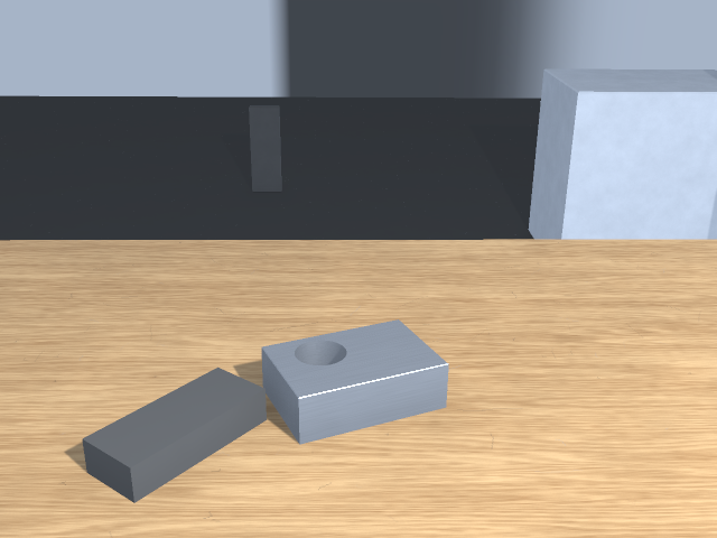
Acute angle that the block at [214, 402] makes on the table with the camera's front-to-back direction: 38°
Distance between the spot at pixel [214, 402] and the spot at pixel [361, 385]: 8.3 centimetres
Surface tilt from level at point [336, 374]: 0°
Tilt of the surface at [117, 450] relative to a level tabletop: 0°
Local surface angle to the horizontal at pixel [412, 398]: 90°
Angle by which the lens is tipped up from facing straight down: 67°
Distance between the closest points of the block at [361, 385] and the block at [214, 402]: 0.9 centimetres
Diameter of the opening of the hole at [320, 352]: 3.2 centimetres
